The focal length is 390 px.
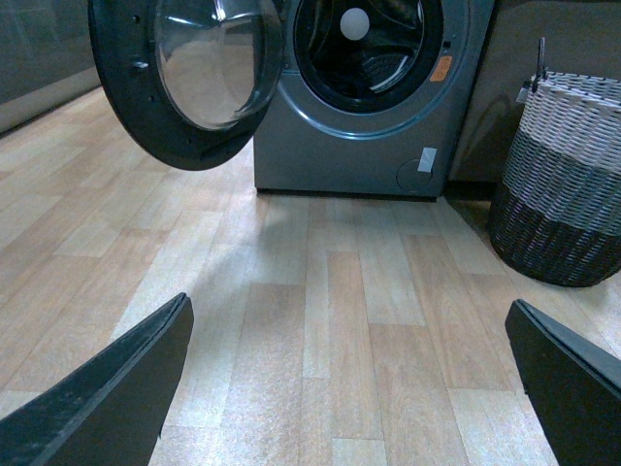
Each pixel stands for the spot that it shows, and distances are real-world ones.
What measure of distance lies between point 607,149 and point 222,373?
873mm

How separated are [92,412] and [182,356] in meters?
0.032

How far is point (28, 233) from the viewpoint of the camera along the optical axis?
100.8 centimetres

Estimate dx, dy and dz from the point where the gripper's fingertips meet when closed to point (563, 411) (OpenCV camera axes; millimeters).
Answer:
(45, 19, -19)

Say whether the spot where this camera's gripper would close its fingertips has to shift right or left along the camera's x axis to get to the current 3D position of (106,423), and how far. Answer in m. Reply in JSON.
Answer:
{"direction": "left", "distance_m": 0.046}

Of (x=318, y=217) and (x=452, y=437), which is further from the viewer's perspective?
(x=318, y=217)

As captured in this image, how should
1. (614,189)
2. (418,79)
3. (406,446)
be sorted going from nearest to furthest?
(406,446) < (614,189) < (418,79)

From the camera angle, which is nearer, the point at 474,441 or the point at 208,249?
the point at 474,441

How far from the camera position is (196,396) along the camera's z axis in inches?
25.90

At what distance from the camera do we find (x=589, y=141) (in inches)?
31.18

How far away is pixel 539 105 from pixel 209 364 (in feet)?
2.966

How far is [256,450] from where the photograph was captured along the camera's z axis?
1.931 ft

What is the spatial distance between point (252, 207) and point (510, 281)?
74.3cm

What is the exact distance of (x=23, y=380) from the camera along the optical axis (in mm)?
655

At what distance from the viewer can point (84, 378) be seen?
7.1 centimetres

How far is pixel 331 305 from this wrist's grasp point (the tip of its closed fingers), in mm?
778

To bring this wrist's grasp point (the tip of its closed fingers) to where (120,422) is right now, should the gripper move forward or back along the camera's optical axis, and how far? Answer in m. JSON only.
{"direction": "back", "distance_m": 0.030}

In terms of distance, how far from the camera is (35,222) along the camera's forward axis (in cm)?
105.0

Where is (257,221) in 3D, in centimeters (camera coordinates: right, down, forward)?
(-15.1, -4.8, 112.0)

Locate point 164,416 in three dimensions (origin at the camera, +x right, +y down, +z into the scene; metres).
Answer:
(-0.034, 0.041, 0.090)

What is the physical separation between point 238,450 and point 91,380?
1.971 ft

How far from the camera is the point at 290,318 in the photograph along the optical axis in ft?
2.712

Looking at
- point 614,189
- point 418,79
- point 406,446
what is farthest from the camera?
point 418,79

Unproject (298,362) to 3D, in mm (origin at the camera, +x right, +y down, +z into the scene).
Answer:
(-22, 235, 733)

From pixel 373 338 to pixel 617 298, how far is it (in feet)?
2.126

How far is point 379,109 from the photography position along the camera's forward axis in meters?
1.079

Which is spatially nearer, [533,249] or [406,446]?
[406,446]
